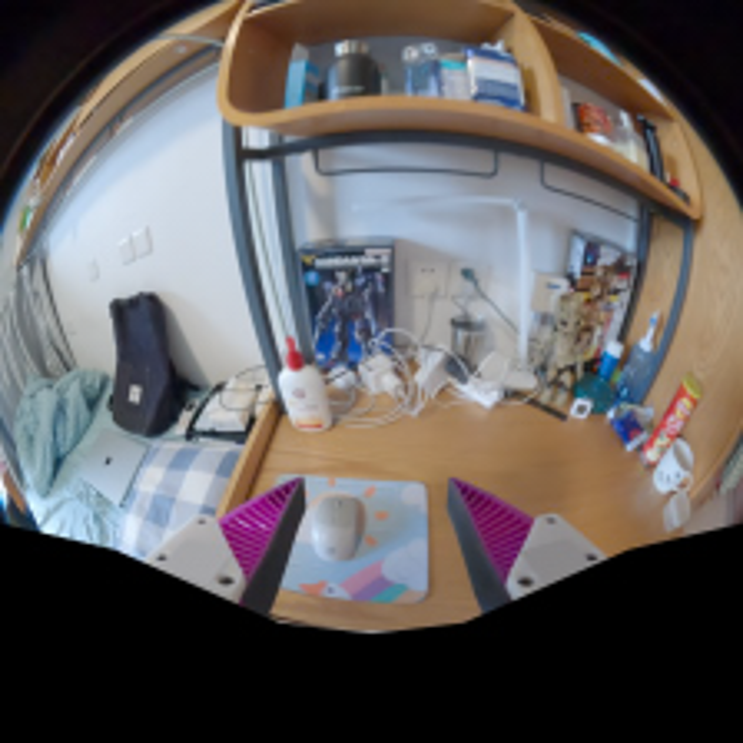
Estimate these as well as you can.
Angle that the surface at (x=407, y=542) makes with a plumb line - 89°
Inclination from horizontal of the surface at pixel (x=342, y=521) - 8°
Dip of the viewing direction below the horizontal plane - 38°
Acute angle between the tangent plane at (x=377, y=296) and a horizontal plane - 89°
